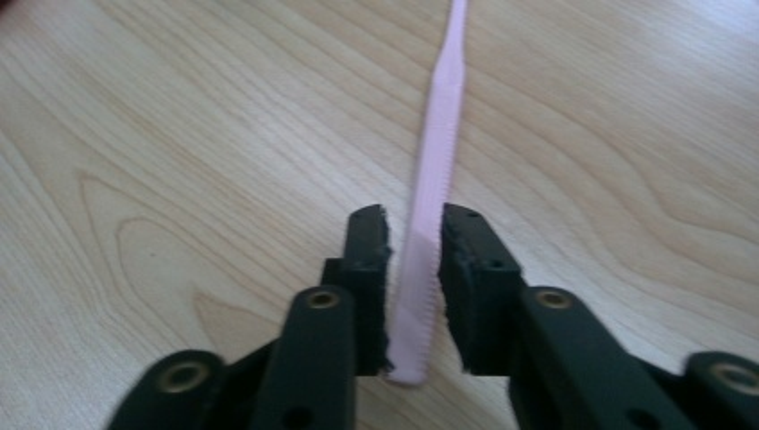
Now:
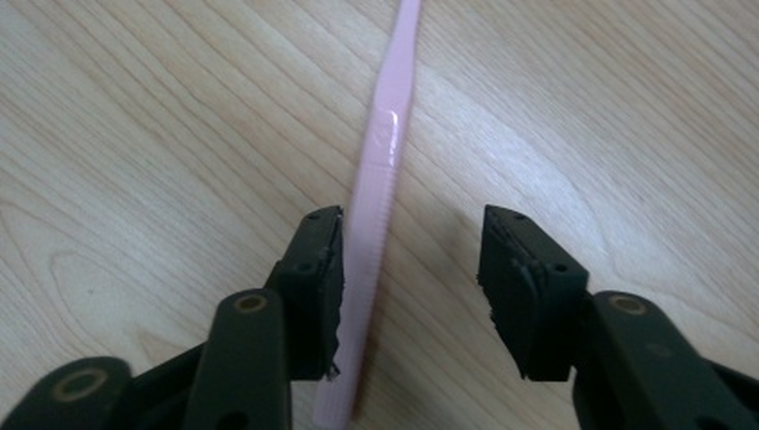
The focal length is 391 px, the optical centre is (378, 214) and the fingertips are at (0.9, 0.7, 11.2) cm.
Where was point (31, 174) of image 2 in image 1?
[121, 154]
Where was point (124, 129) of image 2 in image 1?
[213, 116]
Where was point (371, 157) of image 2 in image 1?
[433, 130]
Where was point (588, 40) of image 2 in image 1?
[594, 47]
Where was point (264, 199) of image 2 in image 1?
[335, 165]
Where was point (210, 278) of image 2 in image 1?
[278, 238]
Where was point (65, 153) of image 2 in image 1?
[156, 136]
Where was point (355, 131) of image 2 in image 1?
[416, 112]
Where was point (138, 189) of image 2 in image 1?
[219, 162]
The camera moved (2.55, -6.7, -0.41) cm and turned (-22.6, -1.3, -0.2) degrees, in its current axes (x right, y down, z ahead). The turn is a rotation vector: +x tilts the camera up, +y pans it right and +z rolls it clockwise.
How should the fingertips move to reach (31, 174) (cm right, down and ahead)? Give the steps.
Match in image 1: (121, 154)
Lens distortion: small
Corrected for the turn = (121, 154) rotated by (22.6, 1.3, 0.2) degrees = (95, -22)
Disparity in y = -22 - 174 = -196 px
Pixels from centre = -22 - 214 = -236 px
Depth = (focal length * move down - pixels from centre * move ahead) / disparity = (391 * (-6.7) - (-236) * (-0.41)) / (-196) = (-2619.7 - 96.76) / (-196) = -2716.46 / (-196) = 13.9 cm
Right of the camera: about -12.5 cm
Down from the camera: about -1.4 cm
Offset = (right, down, depth) - fingertips = (-12.5, -1.4, 13.9) - (0.9, 0.7, 11.2) = (-13.4, -2.1, 2.7) cm
Between the fingers? no
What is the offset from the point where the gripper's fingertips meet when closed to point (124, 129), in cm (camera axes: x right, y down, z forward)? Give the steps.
Match in image 1: (213, 116)
Lens distortion: small
Corrected for the turn = (213, 116) rotated by (22.6, 1.3, 0.2) degrees = (191, -76)
Disparity in y = -76 - 129 = -205 px
Pixels from centre = -76 - 214 = -290 px
Depth = (focal length * move down - pixels from centre * move ahead) / disparity = (391 * (-6.7) - (-290) * (-0.41)) / (-205) = (-2619.7 - 118.9) / (-205) = -2738.6 / (-205) = 13.4 cm
Right of the camera = (x - centre x) * depth / focal length = (124 - 378) * 13.4 / 391 = -8.7 cm
Down from the camera = (y - centre y) * depth / focal length = (129 - 214) * 13.4 / 391 = -2.9 cm
Offset = (right, down, depth) - fingertips = (-8.7, -2.9, 13.4) - (0.9, 0.7, 11.2) = (-9.6, -3.6, 2.2) cm
Between the fingers? no
